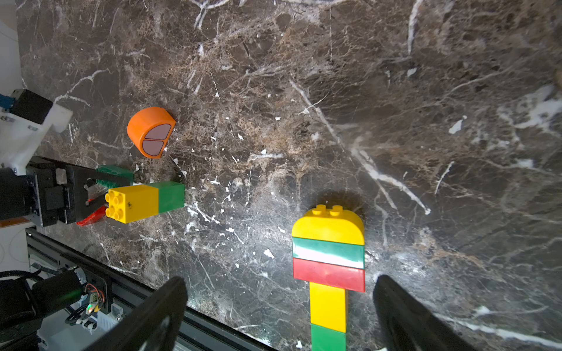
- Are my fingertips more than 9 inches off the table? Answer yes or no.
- No.
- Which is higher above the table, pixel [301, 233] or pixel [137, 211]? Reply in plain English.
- Of pixel [301, 233] and pixel [137, 211], pixel [137, 211] is higher.
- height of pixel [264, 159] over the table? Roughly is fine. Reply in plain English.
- Measured up from the table, pixel [264, 159] is at 0 inches.
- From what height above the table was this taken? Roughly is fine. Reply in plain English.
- The lens's height over the table is 8 inches.
